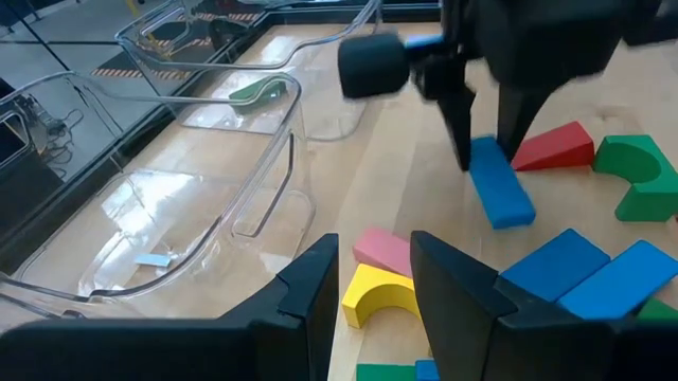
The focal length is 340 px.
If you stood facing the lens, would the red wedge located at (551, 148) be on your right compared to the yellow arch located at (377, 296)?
no
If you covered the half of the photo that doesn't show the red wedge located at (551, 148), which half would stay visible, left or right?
right
